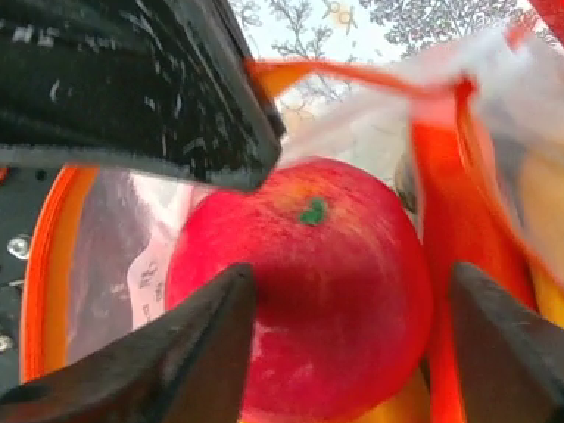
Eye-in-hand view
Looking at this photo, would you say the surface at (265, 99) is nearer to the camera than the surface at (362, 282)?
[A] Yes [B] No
A
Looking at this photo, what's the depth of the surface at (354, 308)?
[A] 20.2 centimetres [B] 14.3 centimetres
B
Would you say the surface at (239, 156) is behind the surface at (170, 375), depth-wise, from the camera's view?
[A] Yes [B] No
A
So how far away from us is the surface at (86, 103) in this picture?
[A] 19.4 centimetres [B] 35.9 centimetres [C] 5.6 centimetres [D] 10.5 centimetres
D
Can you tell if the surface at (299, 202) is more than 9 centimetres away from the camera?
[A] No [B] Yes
B
